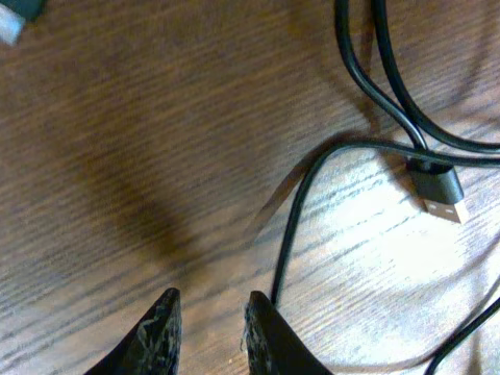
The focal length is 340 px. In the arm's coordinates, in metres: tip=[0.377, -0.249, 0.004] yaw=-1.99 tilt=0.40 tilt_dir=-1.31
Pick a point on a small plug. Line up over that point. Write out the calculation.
Small plug: at (434, 177)
Going straight down, the gripper lands at: (206, 285)
Offset right in the image ≈ 0.080 m
Offset up in the image ≈ 0.032 m
Image right, in the arm's axes = (cos(yaw), sin(yaw)) = (cos(-1.99), sin(-1.99)) = (-0.407, -0.913)
Image up, in the arm's axes = (-sin(yaw), cos(yaw)) = (0.913, -0.407)
Move = offset right × image right + offset up × image up = 0.080 × (-0.407, -0.913) + 0.032 × (0.913, -0.407) = (-0.003, -0.086) m
New position = tip + move = (0.377, -0.249) + (-0.003, -0.086) = (0.374, -0.335) m
Distance to move = √((-0.003)² + (-0.086)²) = 0.086 m
Lined up to begin with (within 0.02 m)? 0.086 ≥ 0.02, so no
